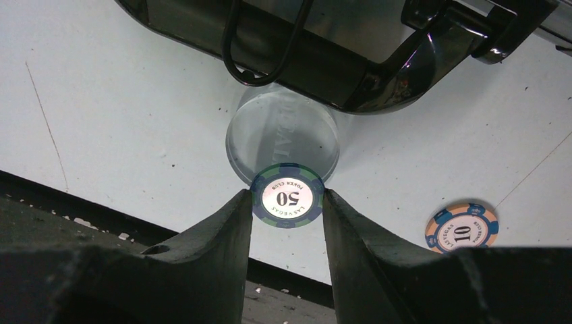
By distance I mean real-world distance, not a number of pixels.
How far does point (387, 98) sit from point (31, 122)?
0.18 m

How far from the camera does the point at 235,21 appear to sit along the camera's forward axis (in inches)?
4.14

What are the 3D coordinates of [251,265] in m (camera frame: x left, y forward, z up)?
(0.025, 0.195, -0.069)

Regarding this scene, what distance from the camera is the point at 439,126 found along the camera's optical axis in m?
0.14

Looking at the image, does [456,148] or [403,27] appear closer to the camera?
[403,27]

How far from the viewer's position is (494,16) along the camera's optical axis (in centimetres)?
8.5

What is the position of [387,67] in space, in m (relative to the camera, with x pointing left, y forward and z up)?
(-0.038, 0.112, 0.037)

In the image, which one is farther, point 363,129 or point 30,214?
point 30,214

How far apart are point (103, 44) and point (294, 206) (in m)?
0.12

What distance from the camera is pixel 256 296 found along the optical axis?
20.5cm

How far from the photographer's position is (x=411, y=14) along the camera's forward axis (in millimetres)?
90

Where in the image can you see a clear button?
(283, 128)

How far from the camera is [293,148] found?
0.15 meters

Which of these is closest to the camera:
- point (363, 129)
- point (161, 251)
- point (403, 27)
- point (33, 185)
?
point (161, 251)

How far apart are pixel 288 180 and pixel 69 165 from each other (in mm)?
132

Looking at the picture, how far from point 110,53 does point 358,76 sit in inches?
4.58

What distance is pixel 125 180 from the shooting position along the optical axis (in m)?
0.17

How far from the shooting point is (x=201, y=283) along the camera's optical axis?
61 millimetres
